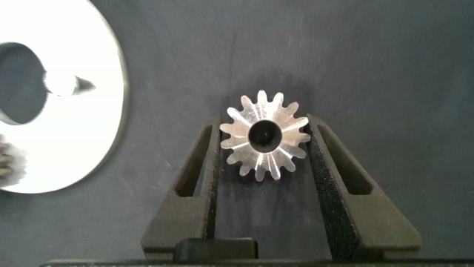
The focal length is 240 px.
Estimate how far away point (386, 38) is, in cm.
13.1
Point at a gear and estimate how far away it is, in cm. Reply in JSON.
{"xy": [264, 141], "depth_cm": 12.2}
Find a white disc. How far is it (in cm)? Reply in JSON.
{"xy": [63, 143], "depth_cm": 15.1}
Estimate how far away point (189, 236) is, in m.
0.07
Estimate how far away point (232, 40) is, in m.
0.14
